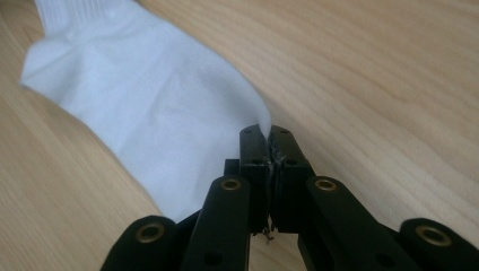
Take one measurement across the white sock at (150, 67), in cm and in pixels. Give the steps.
Actual size ≈ 9.0 cm
Endpoints: (94, 130), (183, 32)
Size in the image = sqrt((183 - 94)^2 + (130 - 32)^2) = 132 px
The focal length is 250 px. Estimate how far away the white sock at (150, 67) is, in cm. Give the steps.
Depth = focal length * actual size / size in the image = 250 * 9.0 / 132 = 17.0 cm
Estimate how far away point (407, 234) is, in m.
0.056
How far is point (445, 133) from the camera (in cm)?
14.3
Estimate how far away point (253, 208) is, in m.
0.081
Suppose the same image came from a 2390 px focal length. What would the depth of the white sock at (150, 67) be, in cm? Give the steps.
Depth = focal length * actual size / size in the image = 2390 * 9.0 / 132 = 163.0 cm
